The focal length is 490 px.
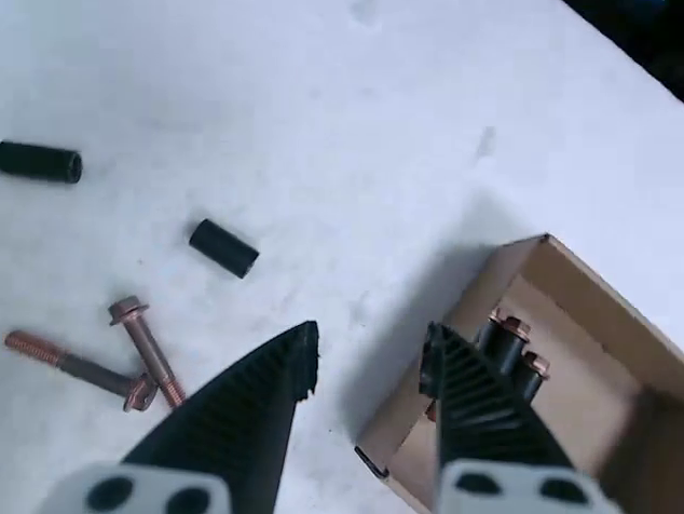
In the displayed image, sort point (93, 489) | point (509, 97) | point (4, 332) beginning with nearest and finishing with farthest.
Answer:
point (93, 489) → point (4, 332) → point (509, 97)

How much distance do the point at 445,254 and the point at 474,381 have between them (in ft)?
0.588

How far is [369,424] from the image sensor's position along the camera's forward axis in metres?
0.258

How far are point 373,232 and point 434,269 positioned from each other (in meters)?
0.041

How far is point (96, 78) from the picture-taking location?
0.250 meters

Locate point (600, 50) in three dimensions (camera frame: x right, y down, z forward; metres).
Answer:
(0.165, -0.132, 0.308)

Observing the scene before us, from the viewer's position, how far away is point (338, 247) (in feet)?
0.872

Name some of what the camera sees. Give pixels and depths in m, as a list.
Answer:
- box (556, 261): 0.245 m

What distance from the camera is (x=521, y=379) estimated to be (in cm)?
26.0

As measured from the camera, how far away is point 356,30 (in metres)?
0.279

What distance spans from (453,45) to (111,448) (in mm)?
286

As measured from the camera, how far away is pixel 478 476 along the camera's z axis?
0.076 m

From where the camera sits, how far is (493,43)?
29.5 centimetres

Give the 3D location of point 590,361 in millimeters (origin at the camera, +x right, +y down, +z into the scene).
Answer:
(148, 62, 288)

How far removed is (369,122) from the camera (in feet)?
0.902

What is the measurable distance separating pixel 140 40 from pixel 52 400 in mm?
185

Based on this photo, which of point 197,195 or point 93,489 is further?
point 197,195

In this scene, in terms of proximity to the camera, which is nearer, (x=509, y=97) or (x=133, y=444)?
(x=133, y=444)
